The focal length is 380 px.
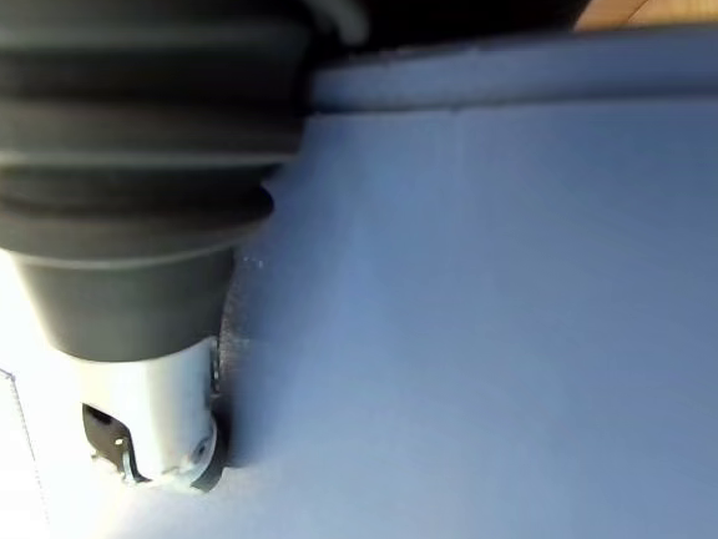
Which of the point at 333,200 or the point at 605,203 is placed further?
the point at 333,200

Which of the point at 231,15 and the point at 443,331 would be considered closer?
the point at 231,15

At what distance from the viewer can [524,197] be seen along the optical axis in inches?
2.76

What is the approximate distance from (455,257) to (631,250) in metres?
0.029

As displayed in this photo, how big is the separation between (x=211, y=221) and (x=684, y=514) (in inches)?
4.08

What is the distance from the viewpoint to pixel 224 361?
0.397 ft

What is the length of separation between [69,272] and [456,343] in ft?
0.268

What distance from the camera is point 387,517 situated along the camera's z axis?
100 millimetres

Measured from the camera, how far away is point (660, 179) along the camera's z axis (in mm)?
60

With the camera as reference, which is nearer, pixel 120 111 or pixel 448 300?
pixel 120 111

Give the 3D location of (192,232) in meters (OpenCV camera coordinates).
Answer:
(-0.033, -0.007, 0.074)

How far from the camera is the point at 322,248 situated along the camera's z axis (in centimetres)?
9.4

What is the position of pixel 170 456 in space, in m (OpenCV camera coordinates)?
(-0.057, 0.057, 0.109)

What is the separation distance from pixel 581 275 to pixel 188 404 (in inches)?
4.03

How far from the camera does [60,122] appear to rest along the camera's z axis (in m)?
0.059

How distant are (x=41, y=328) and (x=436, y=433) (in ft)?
0.318

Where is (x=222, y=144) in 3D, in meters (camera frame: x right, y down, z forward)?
(-0.025, -0.023, 0.068)

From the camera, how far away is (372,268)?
8.9 cm

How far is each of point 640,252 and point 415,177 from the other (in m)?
0.041

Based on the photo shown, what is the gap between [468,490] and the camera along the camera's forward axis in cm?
8.9

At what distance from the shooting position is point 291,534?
119 mm
